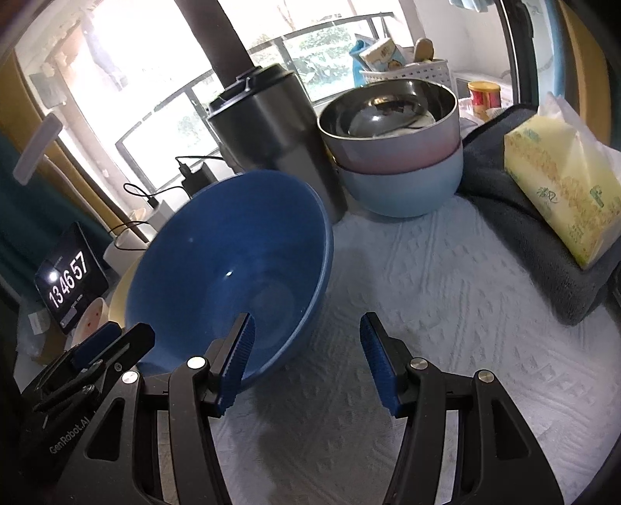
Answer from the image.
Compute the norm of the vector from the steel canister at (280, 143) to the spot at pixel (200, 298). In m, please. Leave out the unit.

0.150

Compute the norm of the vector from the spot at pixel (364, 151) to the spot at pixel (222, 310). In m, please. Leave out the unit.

0.173

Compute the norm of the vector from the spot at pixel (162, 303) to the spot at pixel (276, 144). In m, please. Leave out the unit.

0.161

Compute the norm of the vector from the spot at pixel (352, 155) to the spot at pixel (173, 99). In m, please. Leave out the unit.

1.922

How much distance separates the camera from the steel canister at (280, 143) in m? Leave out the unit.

0.174

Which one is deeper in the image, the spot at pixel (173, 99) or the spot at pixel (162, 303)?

spot at pixel (173, 99)

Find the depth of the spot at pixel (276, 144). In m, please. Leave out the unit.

0.174

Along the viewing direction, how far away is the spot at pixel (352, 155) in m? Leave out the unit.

0.156

